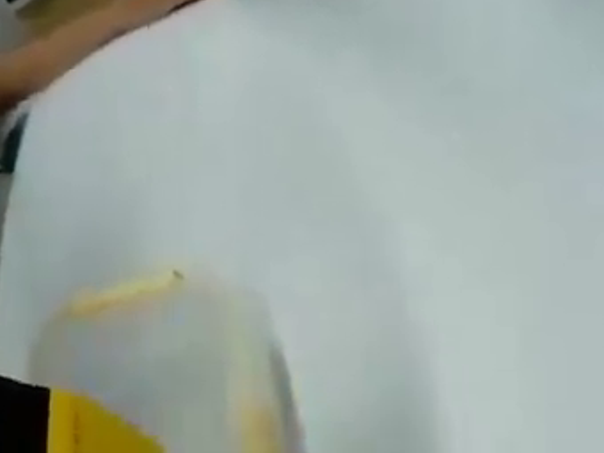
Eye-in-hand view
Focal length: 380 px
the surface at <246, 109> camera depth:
11.6 inches
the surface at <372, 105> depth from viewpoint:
10.7 inches
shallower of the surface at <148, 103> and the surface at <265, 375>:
the surface at <265, 375>
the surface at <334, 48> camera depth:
12.6 inches
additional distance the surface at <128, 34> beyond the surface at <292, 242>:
8.7 inches
